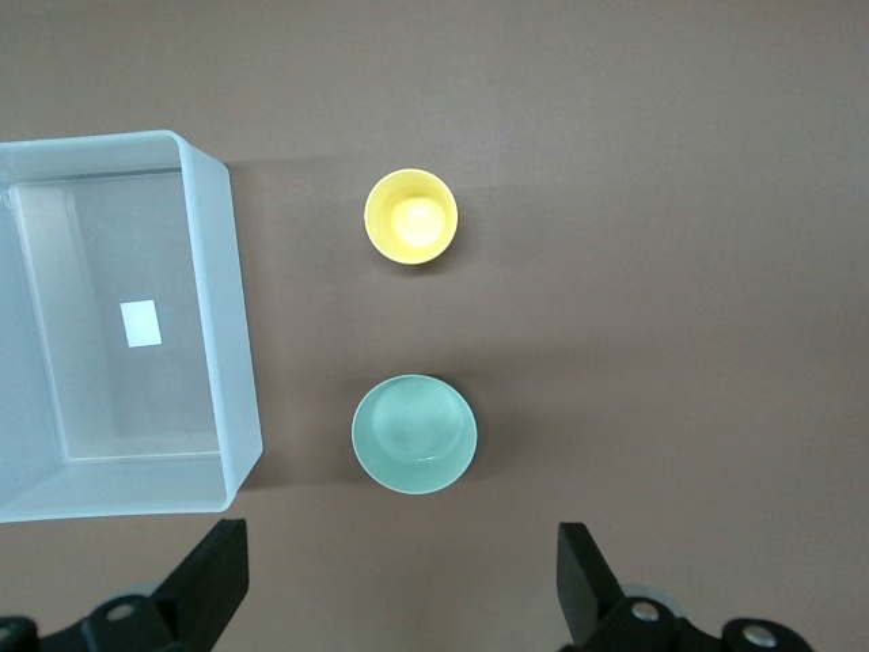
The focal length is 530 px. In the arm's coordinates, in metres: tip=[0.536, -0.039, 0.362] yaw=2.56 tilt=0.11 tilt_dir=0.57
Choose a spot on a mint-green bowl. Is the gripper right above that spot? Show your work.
Mint-green bowl: pixel (414, 427)
Where the gripper would land: (445, 323)
Gap right in the picture: about -0.033 m
Gap up in the picture: about -0.109 m
Picture right, in the arm's axes = (cos(yaw), sin(yaw)) = (cos(2.56), sin(2.56)) = (-0.836, 0.549)
Picture up, in the arm's axes = (-sin(yaw), cos(yaw)) = (-0.549, -0.836)
Move = gap right * picture right + gap up * picture up = -0.033 * (-0.836, 0.549) + (-0.109) * (-0.549, -0.836) = (0.087, 0.073) m
Target = tip + move = (0.536, -0.039) + (0.087, 0.073) = (0.623, 0.034) m
Distance to move = sqrt(0.087^2 + 0.073^2) = 0.114 m
Lined up (within 0.02 m)? 0.114 >= 0.02, so no
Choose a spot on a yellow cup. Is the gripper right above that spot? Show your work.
Yellow cup: pixel (412, 213)
Where the gripper would land: (445, 323)
Gap right in the picture: about -0.030 m
Gap up in the picture: about 0.109 m
Picture right, in the arm's axes = (cos(yaw), sin(yaw)) = (cos(2.56), sin(2.56)) = (-0.836, 0.549)
Picture up, in the arm's axes = (-sin(yaw), cos(yaw)) = (-0.549, -0.836)
Move = gap right * picture right + gap up * picture up = -0.030 * (-0.836, 0.549) + 0.109 * (-0.549, -0.836) = (-0.035, -0.108) m
Target = tip + move = (0.536, -0.039) + (-0.035, -0.108) = (0.501, -0.147) m
Distance to move = sqrt((-0.035)^2 + (-0.108)^2) = 0.114 m
Lined up (within 0.02 m)? 0.114 >= 0.02, so no
